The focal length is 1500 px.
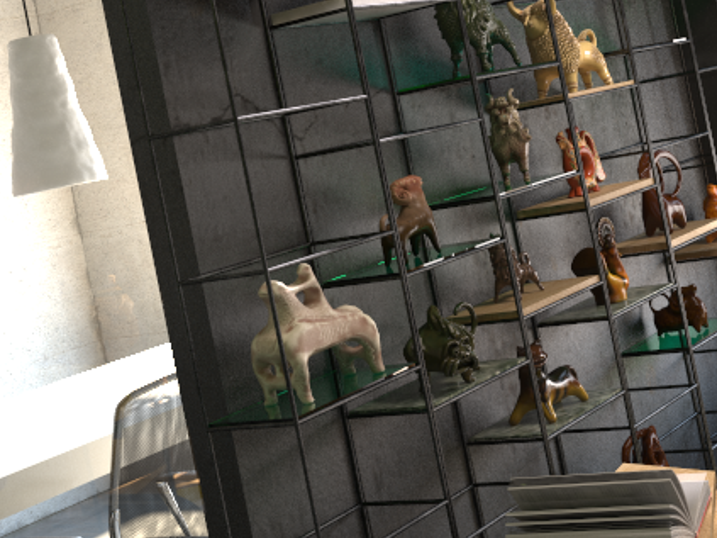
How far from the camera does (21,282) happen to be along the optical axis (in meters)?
3.21

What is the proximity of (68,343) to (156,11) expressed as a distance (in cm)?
79

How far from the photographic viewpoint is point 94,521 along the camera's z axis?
3.31 m

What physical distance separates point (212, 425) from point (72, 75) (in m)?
0.85

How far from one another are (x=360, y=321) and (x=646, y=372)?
1.91 meters

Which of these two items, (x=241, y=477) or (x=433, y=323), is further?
(x=433, y=323)

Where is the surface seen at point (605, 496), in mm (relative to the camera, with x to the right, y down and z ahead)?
(576, 525, 3524)

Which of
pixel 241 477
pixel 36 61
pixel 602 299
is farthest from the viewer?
pixel 602 299

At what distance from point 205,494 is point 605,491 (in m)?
0.92

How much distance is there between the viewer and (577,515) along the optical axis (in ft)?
11.6

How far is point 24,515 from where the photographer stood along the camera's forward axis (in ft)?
10.4

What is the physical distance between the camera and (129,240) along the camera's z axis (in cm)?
347

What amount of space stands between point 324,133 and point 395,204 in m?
0.27

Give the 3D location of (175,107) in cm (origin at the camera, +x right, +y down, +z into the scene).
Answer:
(-43, -38, 352)

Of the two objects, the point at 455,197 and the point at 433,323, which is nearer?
the point at 433,323

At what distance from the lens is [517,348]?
429 centimetres

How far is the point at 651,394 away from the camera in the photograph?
527 cm

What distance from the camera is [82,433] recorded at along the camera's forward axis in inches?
130

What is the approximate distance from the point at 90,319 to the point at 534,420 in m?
1.52

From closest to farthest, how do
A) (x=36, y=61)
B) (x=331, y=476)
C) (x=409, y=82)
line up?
(x=36, y=61) → (x=331, y=476) → (x=409, y=82)

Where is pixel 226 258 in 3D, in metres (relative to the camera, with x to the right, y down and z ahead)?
(-0.31, -0.03, 3.61)

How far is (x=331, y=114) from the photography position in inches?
157

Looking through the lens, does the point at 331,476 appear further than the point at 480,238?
No
